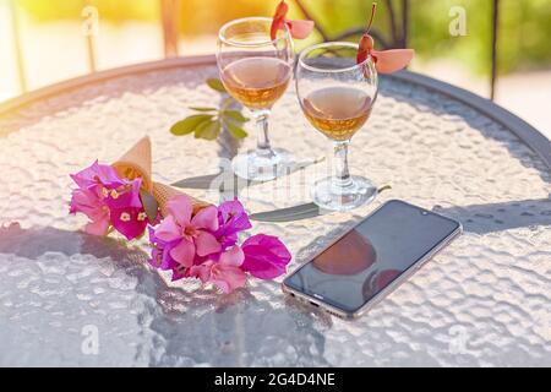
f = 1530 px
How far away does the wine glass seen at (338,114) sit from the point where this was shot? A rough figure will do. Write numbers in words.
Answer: one hundred thirty-four centimetres
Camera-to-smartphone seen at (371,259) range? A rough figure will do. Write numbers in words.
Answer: one hundred twenty-eight centimetres
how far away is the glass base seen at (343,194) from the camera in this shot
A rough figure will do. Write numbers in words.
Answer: one hundred thirty-nine centimetres
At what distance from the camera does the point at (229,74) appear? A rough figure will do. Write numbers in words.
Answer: one hundred forty-two centimetres
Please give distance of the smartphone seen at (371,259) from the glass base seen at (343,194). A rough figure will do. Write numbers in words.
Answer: thirteen centimetres
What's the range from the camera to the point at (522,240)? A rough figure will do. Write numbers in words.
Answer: one hundred thirty-one centimetres
